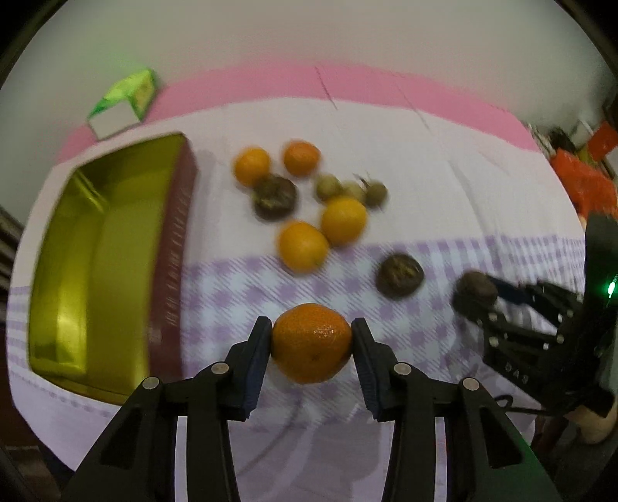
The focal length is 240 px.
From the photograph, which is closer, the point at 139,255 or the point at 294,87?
the point at 139,255

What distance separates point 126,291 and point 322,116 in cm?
31.1

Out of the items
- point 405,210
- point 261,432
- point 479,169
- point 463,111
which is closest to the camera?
point 261,432

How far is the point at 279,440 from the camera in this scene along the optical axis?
0.142 m

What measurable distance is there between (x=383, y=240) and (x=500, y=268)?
0.157m

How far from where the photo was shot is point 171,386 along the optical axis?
67mm

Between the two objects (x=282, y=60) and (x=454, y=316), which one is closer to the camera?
(x=454, y=316)

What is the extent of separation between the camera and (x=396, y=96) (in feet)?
1.079

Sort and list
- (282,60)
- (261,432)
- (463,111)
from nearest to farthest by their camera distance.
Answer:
(261,432) < (282,60) < (463,111)

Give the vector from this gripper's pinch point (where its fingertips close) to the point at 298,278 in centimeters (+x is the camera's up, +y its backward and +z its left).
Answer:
(2.1, -6.2, 0.9)

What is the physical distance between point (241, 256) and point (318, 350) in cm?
12.0

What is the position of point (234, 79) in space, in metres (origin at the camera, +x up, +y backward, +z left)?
(0.315, -0.309, 0.131)

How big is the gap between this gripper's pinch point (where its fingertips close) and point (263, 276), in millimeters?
75

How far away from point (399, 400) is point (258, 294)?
0.142m

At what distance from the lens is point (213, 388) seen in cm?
6.4

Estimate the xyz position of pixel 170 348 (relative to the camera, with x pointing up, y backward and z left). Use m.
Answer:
(-0.062, -0.140, 0.099)

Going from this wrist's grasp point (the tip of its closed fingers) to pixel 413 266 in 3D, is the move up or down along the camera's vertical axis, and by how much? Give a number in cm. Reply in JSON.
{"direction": "up", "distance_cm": 3.0}

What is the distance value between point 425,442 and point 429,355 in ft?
0.516

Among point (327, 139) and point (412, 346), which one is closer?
point (412, 346)

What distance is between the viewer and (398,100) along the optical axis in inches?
12.72

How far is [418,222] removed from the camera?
227mm

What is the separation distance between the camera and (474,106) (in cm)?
37.7

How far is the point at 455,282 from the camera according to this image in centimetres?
20.5

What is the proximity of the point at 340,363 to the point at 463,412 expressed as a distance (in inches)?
2.58

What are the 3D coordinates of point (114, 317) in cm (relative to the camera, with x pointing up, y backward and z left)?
(-5.2, -16.2, 18.2)

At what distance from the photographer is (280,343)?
0.108 metres

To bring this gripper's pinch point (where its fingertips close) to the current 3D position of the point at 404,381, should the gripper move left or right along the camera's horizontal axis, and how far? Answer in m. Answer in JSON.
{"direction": "right", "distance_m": 0.032}
